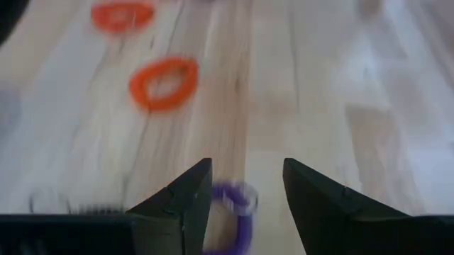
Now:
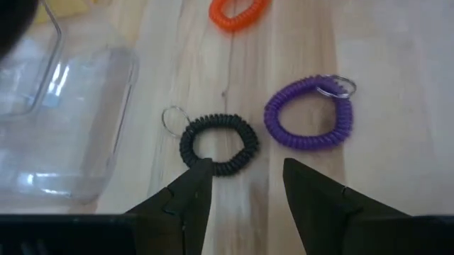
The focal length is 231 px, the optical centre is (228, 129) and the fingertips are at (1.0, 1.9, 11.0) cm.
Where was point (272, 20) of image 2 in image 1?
[192, 110]
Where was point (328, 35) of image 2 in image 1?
[241, 139]
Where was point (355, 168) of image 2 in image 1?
out of view
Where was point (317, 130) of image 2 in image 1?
[216, 245]
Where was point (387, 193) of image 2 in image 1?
out of view
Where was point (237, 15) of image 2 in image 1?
[159, 95]
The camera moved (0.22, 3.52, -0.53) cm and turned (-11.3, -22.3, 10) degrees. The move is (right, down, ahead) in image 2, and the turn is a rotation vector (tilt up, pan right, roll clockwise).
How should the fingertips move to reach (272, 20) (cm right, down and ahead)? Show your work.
Match in image 1: (192, 110)
Lens distortion: small
Corrected for the turn = (192, 110) rotated by (11.3, 22.3, -10) degrees = (276, 61)
Disparity in y = 61 - 20 = 41 px
Pixels from centre = 61 - 129 = -68 px
Depth = (focal length · move down - pixels from centre · move ahead) / disparity = (231 · 3.52 - (-68) · (-0.53)) / 41 = (813.12 - 36.04) / 41 = 777.08 / 41 = 19.0 cm
Right of the camera = (x - centre x) · depth / focal length = (272 - 228) · 19.0 / 231 = 3.6 cm
Down from the camera = (y - centre y) · depth / focal length = (20 - 129) · 19.0 / 231 = -9.0 cm
From the fingertips = (right, down, depth) - fingertips = (3.6, -9.0, 19.0) - (1.0, 1.9, 11.0) = (2.6, -10.9, 8.0) cm
If I closed now, would that point be between the fingertips? no
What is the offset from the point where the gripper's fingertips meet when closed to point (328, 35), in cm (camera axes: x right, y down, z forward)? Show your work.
Match in image 1: (241, 139)
Lens distortion: small
Corrected for the turn = (241, 139) rotated by (11.3, 22.3, -10) degrees = (336, 80)
Disparity in y = 80 - 35 = 45 px
Pixels from centre = 80 - 129 = -49 px
Depth = (focal length · move down - pixels from centre · move ahead) / disparity = (231 · 3.52 - (-49) · (-0.53)) / 45 = (813.12 - 25.97) / 45 = 787.15 / 45 = 17.5 cm
Right of the camera = (x - centre x) · depth / focal length = (328 - 228) · 17.5 / 231 = 7.6 cm
Down from the camera = (y - centre y) · depth / focal length = (35 - 129) · 17.5 / 231 = -7.1 cm
From the fingertips = (right, down, depth) - fingertips = (7.6, -7.1, 17.5) - (1.0, 1.9, 11.0) = (6.6, -9.0, 6.5) cm
If I closed now, would that point be between the fingertips? no
